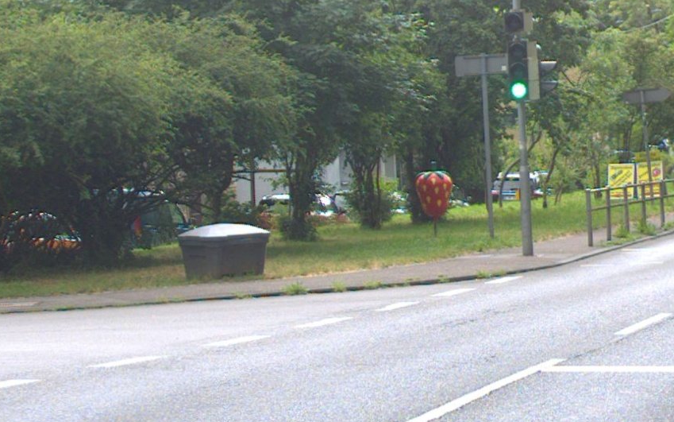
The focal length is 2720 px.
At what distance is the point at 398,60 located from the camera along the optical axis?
4446cm

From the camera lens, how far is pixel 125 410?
17760 millimetres

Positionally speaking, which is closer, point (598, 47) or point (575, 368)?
point (575, 368)

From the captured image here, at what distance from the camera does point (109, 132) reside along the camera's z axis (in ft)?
115

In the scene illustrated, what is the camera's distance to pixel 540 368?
21.1 m

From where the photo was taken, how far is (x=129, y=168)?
36889 millimetres

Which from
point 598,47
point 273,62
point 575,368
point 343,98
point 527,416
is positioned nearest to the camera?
point 527,416

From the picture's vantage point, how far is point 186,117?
3822 centimetres

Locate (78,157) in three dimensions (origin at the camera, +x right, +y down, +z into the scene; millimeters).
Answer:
(-3329, -684, 35367)

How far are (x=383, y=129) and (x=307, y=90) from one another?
5.72m

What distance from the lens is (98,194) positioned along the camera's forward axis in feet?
121

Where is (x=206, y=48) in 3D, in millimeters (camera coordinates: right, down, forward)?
(-1936, -2394, 40463)

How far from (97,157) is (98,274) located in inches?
171

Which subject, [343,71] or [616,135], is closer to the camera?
[343,71]

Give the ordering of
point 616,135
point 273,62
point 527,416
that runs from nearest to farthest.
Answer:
1. point 527,416
2. point 273,62
3. point 616,135

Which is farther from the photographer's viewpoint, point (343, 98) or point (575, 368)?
point (343, 98)

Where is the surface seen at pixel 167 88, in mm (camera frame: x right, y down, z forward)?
(-2264, -1631, 36604)

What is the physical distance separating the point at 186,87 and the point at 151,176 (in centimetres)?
163

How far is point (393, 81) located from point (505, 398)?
27.2 m

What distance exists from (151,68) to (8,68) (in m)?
1.89

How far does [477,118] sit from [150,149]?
59.8 ft

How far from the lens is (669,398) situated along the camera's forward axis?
58.8 ft

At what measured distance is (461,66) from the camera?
2116 inches
